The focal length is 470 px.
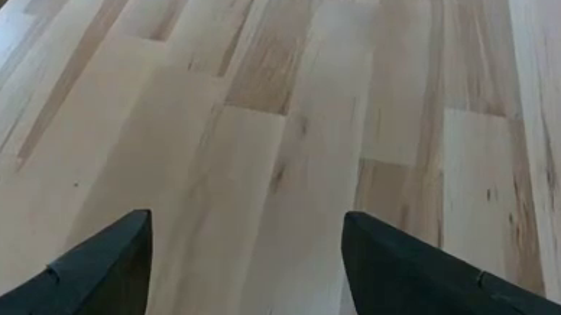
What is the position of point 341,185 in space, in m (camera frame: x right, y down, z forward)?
(0.031, 0.014, 0.249)

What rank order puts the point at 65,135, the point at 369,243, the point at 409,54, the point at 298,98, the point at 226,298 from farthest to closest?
the point at 409,54 > the point at 298,98 > the point at 65,135 > the point at 226,298 > the point at 369,243

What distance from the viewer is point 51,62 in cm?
28.6

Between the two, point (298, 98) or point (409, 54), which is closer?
point (298, 98)

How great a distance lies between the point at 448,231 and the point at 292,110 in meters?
0.105

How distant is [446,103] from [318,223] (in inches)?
4.50

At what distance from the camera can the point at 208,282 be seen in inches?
8.30

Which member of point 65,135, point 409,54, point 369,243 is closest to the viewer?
point 369,243

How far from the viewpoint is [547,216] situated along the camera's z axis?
249 mm

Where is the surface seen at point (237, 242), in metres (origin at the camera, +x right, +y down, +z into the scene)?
(-0.021, 0.040, 0.225)

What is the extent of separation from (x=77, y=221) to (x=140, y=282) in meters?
0.151

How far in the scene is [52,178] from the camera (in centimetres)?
23.6

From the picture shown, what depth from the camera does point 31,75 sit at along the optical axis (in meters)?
0.277

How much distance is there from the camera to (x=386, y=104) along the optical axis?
0.285 metres

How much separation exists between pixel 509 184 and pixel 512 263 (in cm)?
4.6

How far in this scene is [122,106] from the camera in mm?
269

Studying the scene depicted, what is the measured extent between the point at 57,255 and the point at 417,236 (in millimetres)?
173

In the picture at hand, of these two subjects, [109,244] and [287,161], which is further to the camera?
[287,161]

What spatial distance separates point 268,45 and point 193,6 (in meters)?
0.067

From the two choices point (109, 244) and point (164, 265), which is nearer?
point (109, 244)

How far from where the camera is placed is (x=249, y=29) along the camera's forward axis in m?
0.318

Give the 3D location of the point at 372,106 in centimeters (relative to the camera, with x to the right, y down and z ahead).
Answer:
(5.2, -3.0, 28.4)

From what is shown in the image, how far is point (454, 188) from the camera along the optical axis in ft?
0.831
